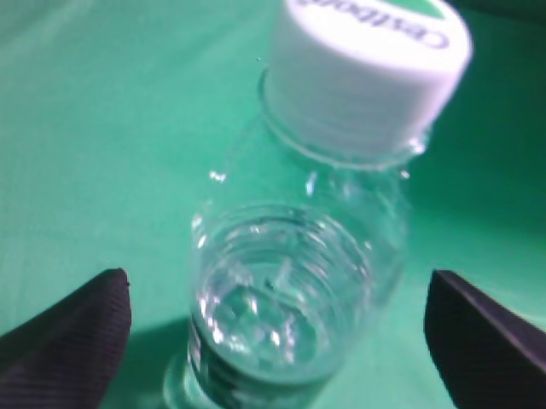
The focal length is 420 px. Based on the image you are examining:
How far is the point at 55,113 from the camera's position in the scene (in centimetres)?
30.2

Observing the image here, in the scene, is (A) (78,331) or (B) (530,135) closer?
(A) (78,331)

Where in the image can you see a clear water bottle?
[295,290]

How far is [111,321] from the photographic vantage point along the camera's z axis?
0.108 m

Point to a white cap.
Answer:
(366,73)

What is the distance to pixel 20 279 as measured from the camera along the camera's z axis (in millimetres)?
216

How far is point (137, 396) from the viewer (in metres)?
0.188

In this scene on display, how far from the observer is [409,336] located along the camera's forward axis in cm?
22.7

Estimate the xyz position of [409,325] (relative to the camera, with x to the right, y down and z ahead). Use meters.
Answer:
(0.074, 0.074, 0.231)

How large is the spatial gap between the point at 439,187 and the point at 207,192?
0.169 metres

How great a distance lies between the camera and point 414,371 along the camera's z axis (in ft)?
0.702

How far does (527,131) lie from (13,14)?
18.50 inches

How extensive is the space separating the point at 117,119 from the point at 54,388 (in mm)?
253

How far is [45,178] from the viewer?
0.861 feet

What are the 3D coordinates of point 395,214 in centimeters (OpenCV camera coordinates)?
(8.3, 1.6, 28.6)

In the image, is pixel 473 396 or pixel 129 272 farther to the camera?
pixel 129 272

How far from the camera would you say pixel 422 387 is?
8.24 inches

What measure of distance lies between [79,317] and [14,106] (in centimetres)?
26.8
